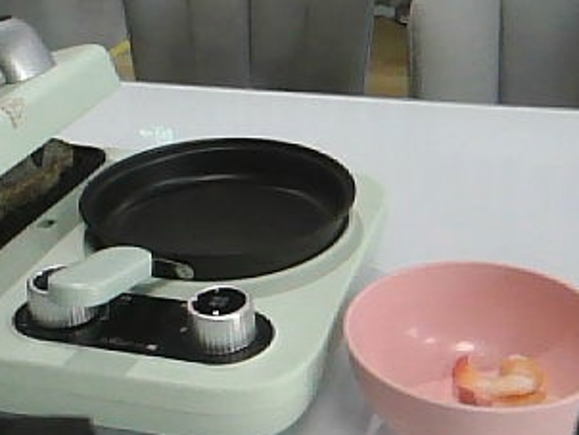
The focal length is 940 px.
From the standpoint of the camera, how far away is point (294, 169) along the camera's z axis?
2.024ft

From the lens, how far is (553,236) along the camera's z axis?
2.198 feet

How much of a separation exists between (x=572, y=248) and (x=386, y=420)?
27.0cm

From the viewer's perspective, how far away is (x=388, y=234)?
678 mm

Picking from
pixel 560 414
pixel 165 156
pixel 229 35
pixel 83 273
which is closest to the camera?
pixel 560 414

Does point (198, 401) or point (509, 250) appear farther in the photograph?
point (509, 250)

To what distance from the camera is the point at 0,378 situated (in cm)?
45.7

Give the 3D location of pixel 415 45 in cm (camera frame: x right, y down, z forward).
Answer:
(17.1, -23.5, 128.4)

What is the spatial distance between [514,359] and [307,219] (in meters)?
0.155

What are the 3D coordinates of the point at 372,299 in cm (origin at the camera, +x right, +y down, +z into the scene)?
(4.4, 4.3, 49.0)

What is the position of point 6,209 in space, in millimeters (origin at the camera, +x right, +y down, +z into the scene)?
(-174, -5, 588)

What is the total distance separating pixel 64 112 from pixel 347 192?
176 mm

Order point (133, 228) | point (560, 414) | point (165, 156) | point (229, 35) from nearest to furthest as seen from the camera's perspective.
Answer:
point (560, 414) < point (133, 228) < point (165, 156) < point (229, 35)

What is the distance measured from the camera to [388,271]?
63.1cm

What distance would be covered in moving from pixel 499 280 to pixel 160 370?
194mm

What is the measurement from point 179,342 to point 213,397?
1.58 inches

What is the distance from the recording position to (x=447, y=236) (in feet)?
2.211

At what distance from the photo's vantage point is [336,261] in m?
0.520

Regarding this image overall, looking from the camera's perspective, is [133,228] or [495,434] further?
[133,228]

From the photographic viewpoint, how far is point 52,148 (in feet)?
2.124

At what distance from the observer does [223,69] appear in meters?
1.863

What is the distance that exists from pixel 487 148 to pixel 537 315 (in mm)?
341

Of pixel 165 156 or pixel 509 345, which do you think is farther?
pixel 165 156
